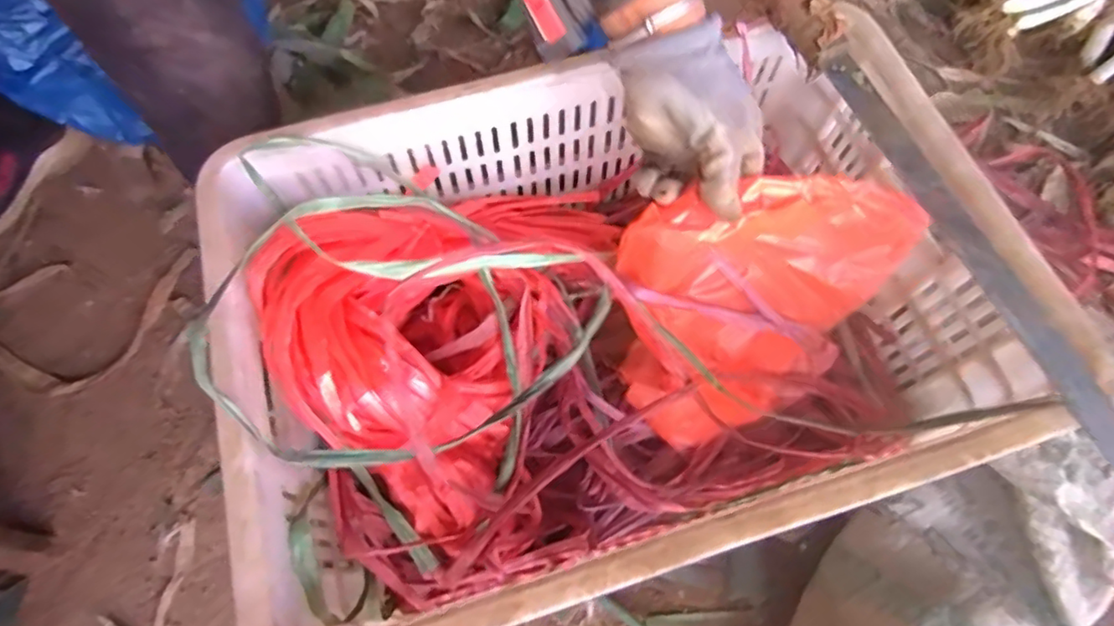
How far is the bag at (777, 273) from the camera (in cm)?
45.5
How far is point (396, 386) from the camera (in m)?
0.38
